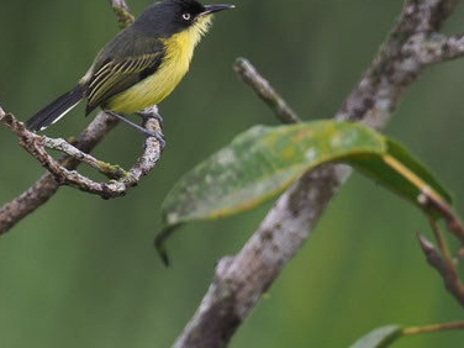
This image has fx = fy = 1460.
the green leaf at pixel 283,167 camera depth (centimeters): 54.2
